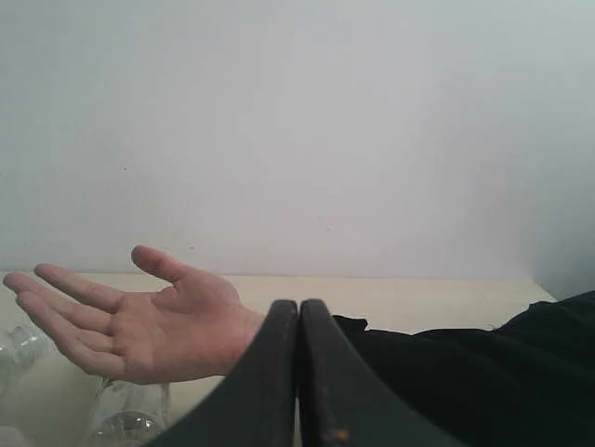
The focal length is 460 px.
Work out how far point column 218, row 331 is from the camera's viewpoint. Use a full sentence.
The estimated depth of point column 218, row 331 from the camera is 30.3 centimeters.
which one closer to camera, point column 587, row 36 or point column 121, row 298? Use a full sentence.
When point column 587, row 36 and point column 121, row 298 are compared by distance to the camera, the closer is point column 121, row 298.
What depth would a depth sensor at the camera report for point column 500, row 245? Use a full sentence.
The camera is separated from point column 500, row 245 by 73.0 centimeters.
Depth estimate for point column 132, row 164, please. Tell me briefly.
The depth of point column 132, row 164 is 66.7 centimeters.
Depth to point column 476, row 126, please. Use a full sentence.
The picture puts point column 476, row 126 at a depth of 66.5 centimeters.
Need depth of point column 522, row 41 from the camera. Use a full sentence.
The distance between the lens and point column 522, row 41 is 62.8 centimeters.
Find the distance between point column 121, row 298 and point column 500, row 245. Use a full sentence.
The direct distance between point column 121, row 298 and point column 500, row 245 works out to 60.3 centimeters.
